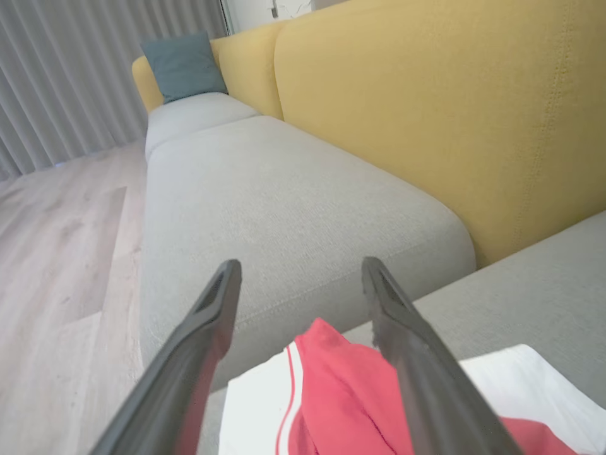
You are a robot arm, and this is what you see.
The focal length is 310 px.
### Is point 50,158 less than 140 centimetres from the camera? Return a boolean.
False

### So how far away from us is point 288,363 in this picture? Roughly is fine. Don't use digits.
Thirty centimetres.

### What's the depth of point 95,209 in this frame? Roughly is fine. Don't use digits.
One hundred seventy-two centimetres.

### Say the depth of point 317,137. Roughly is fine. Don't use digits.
Ninety-eight centimetres.

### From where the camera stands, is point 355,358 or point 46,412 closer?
Point 355,358.

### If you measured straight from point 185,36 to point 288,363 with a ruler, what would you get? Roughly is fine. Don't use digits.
Two hundred fifty-two centimetres.

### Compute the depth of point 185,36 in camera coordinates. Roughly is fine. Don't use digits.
Two hundred eighteen centimetres.

